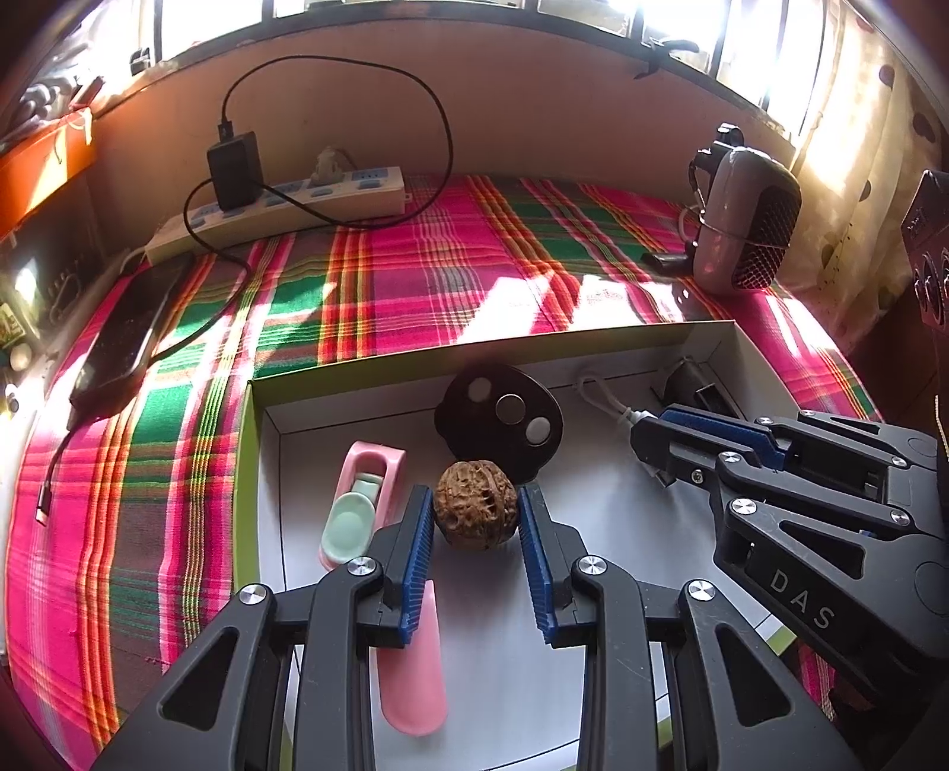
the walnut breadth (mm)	25
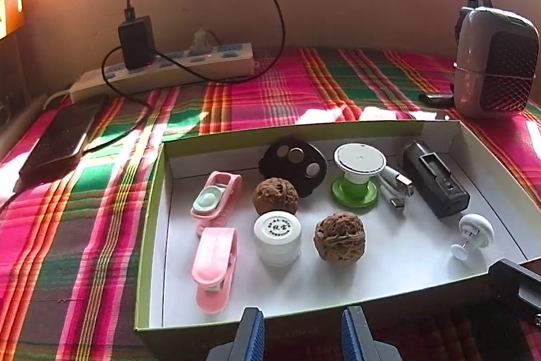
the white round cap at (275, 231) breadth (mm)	24
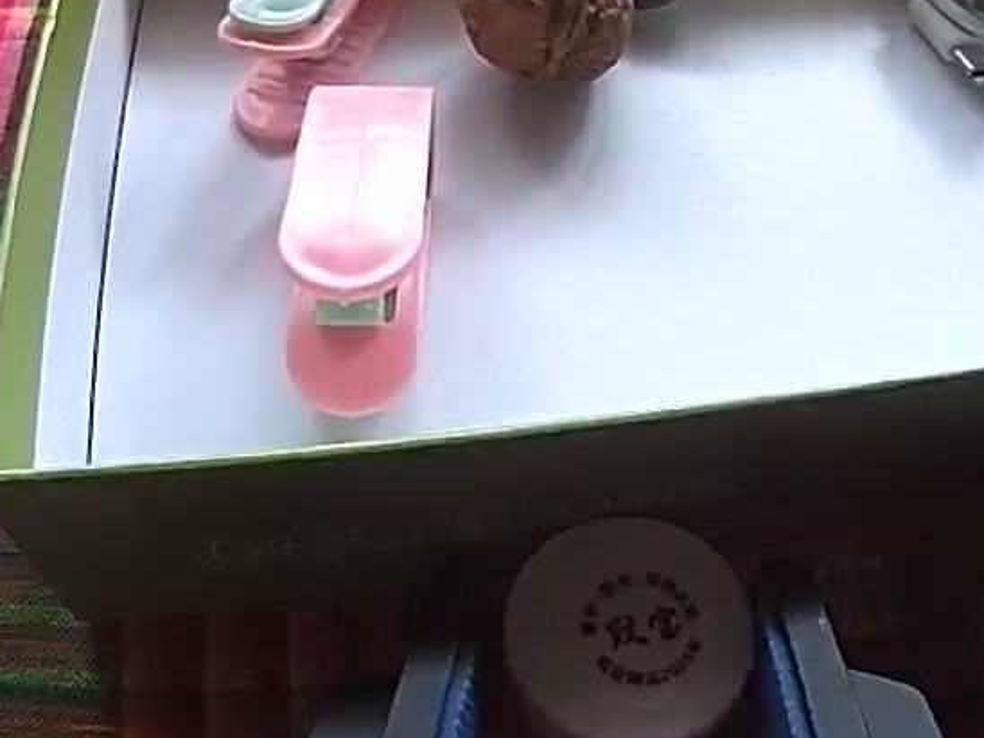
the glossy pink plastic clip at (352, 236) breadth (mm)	17
